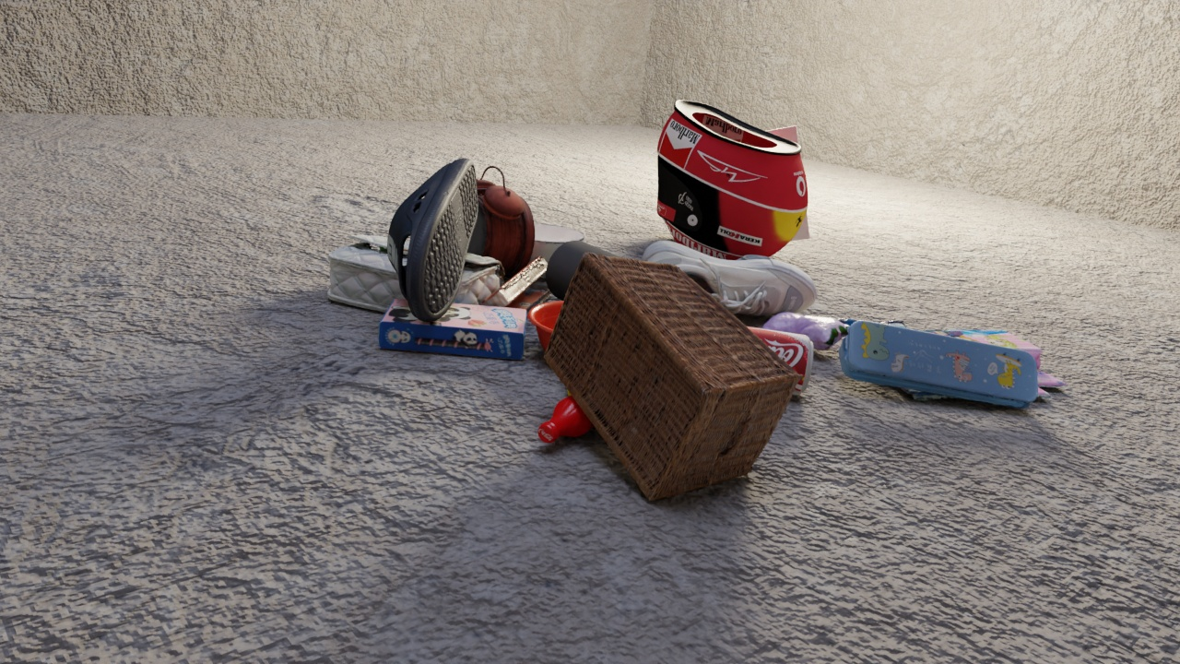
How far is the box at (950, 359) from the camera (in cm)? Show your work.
Edge pixels: (838, 347), (1039, 384)
Physical span across the line of sight ≈ 21.9 cm
Span in pixels = √((1039 - 838)² + (384 - 347)²) = 204 px
Focal length ≈ 850 px
Depth = focal length × physical span / span in pixels = 850 × 21.9 / 204 = 91.2 cm
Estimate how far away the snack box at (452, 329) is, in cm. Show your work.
Edge pixels: (379, 323), (524, 335)
Physical span across the line of sight ≈ 16.0 cm
Span in pixels = √((524 - 379)² + (335 - 323)²) = 145 px
Depth = focal length × physical span / span in pixels = 850 × 16.0 / 145 = 93.8 cm
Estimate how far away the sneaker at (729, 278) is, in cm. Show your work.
Edge pixels: (641, 258), (816, 289)
Physical span across the line of sight ≈ 23.2 cm
Span in pixels = √((816 - 641)² + (289 - 258)²) = 178 px
Depth = focal length × physical span / span in pixels = 850 × 23.2 / 178 = 110.8 cm
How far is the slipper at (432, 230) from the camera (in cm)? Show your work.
Edge pixels: (461, 158), (419, 319)
Physical span across the line of sight ≈ 18.7 cm
Span in pixels = √((461 - 419)² + (319 - 158)²) = 166 px
Depth = focal length × physical span / span in pixels = 850 × 18.7 / 166 = 95.8 cm
